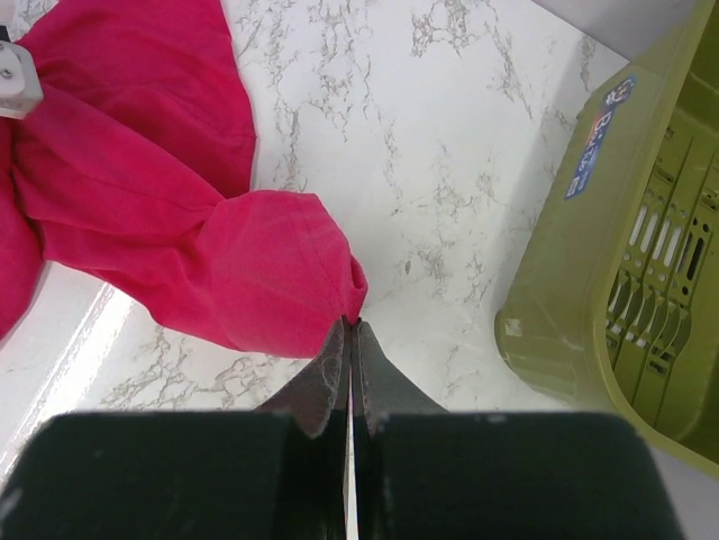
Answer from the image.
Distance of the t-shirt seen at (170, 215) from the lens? 351 mm
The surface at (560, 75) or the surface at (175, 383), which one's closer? the surface at (175, 383)
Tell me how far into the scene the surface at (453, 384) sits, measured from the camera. 420 mm
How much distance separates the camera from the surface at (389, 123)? 443 mm
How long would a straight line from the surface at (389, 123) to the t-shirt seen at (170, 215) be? 229 mm
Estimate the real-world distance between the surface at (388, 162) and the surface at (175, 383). 284 mm
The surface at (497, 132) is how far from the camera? 463 mm
